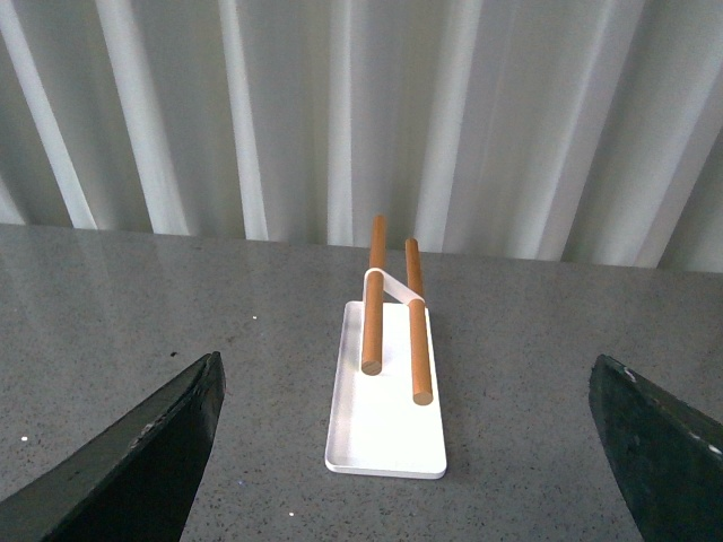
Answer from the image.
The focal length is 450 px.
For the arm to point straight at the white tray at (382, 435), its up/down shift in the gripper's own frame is 266 millimeters down.
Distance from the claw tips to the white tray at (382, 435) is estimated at 340 millimeters.
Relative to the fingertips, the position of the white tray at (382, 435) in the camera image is lower.
